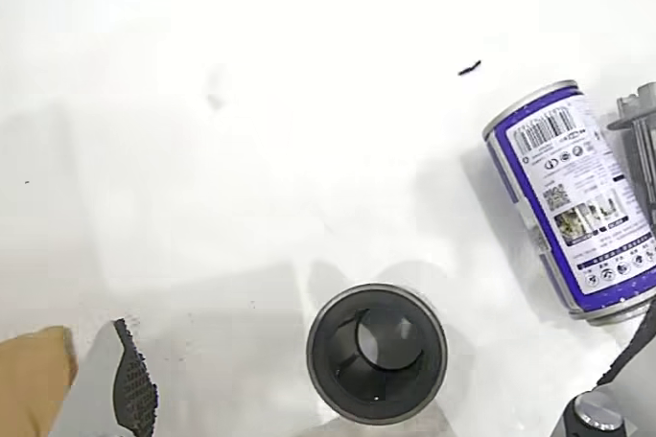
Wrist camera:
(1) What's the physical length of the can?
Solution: 9.3 cm.
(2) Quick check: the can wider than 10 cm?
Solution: Nope
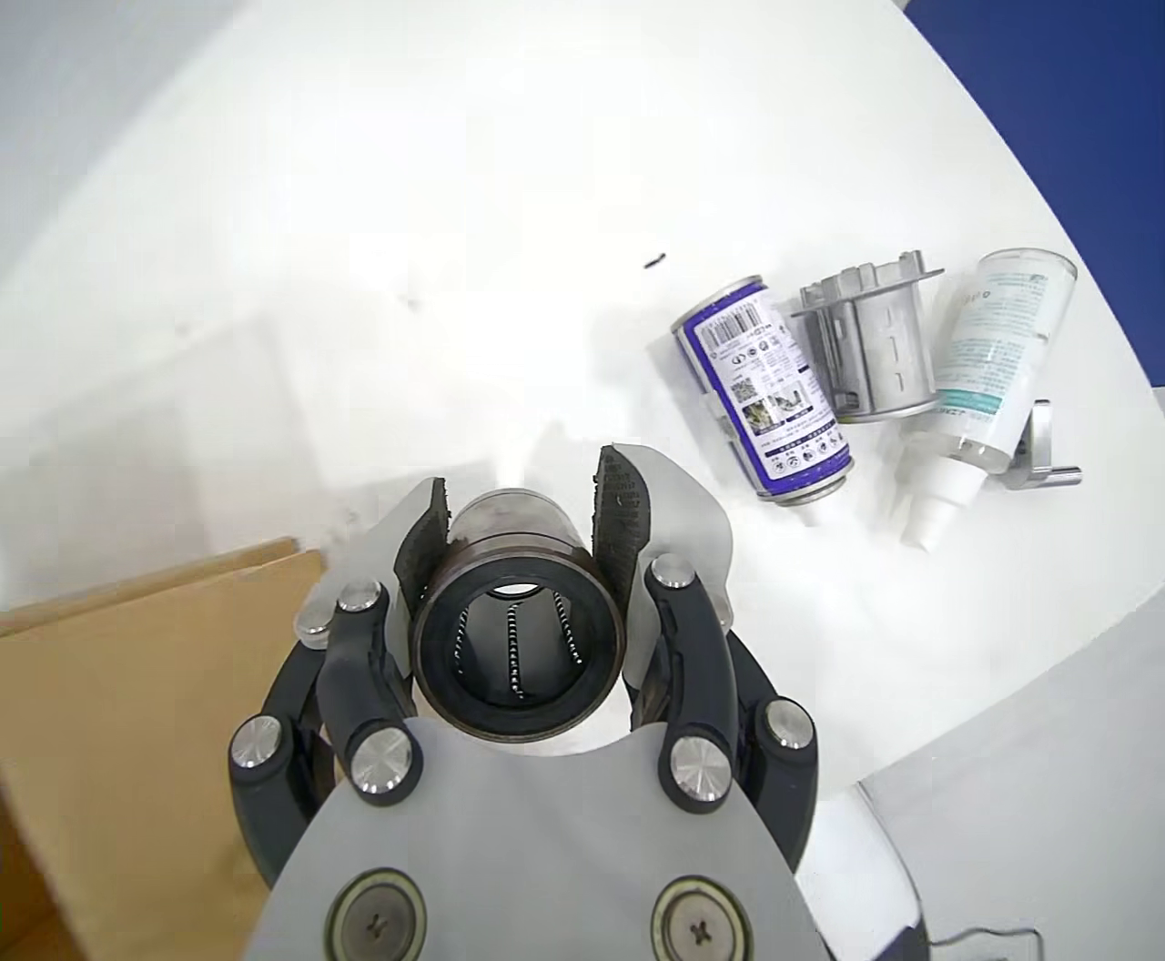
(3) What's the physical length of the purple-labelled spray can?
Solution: 9.7 cm.
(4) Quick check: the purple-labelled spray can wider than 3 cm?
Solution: Yep
